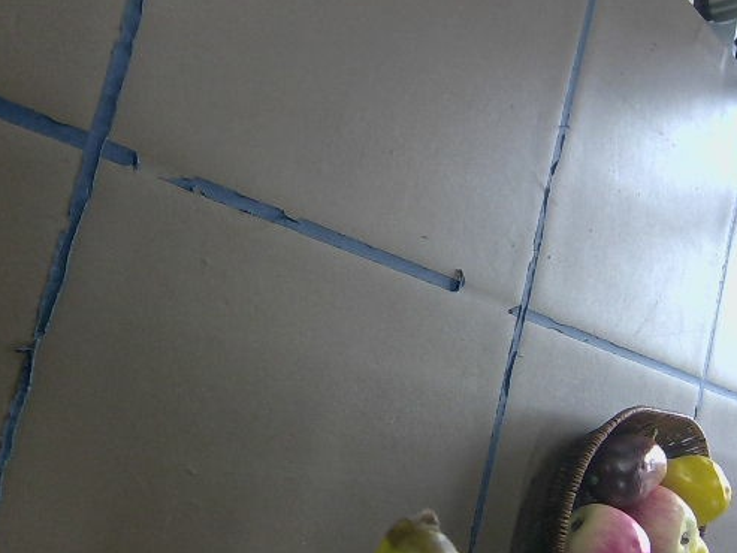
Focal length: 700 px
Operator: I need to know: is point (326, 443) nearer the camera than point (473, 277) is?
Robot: Yep
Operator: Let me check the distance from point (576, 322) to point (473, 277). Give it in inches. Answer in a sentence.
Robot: They're about 6.4 inches apart.
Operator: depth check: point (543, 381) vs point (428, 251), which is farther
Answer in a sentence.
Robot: The farther one is point (543, 381).
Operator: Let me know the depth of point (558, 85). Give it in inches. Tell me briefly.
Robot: Looks like 25.0 inches.
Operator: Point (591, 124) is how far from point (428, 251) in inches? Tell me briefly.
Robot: 9.9 inches
